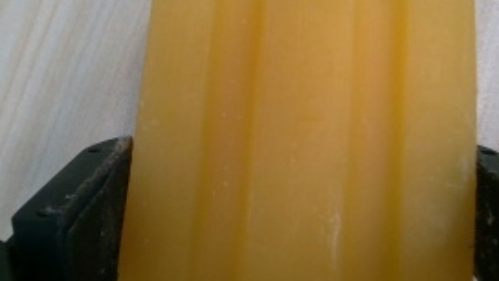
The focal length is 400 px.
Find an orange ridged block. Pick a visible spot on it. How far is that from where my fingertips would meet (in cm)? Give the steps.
Where the fingertips would meet: at (283, 162), depth ≈ 11.4 cm
Orange ridged block: at (305, 164), depth ≈ 7.5 cm
Forward = object depth − fingertip depth = 7.5 − 11.4 = -3.9 cm
Right of the fingertips ≈ 0.1 cm
Down from the fingertips ≈ -0.2 cm
Total distance = √(forward² + right² + down²) = √((-3.9)² + 0.1² + (-0.2)²) = 3.9 cm
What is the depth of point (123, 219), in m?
0.08
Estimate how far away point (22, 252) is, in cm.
6.4
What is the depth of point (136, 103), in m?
0.12
